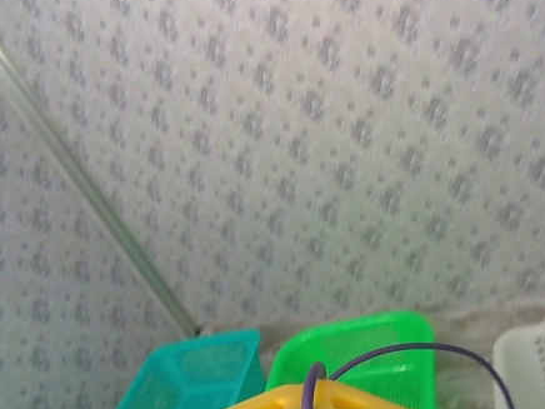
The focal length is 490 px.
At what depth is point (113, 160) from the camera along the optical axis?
99.4 centimetres

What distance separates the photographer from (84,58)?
0.879 m

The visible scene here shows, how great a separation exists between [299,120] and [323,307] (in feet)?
1.353

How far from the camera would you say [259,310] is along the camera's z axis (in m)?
1.086

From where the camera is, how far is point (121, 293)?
1079 mm

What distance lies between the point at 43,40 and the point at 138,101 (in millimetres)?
198

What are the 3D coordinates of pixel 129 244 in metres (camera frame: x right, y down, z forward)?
(-0.314, 0.089, 1.095)

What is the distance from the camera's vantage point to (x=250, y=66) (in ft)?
2.497

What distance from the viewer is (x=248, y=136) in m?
0.835

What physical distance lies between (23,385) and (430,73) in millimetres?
849

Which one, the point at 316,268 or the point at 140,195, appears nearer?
the point at 316,268

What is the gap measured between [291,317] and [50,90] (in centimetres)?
65.8

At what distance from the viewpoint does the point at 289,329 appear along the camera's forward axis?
102.2 centimetres

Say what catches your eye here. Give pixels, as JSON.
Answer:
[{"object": "dark cable", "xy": [436, 347]}]

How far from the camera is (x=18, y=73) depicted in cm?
95.3

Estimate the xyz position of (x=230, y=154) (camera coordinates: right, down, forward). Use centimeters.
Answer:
(-7.3, -8.7, 87.1)

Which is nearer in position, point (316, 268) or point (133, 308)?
point (316, 268)

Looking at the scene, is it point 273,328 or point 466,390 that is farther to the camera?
point 273,328
